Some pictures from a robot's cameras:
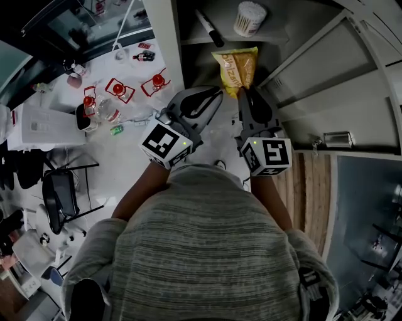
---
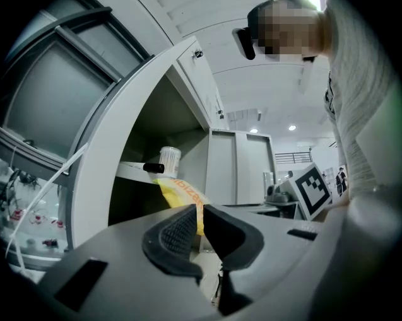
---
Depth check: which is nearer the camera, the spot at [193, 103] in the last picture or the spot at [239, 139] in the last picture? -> The spot at [193, 103] in the last picture.
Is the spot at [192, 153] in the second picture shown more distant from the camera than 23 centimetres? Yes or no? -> Yes.
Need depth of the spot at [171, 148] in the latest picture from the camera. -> 23.5 centimetres.
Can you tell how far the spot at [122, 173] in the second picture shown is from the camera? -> 12.0 centimetres.
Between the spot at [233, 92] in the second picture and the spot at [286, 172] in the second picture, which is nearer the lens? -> The spot at [233, 92] in the second picture.
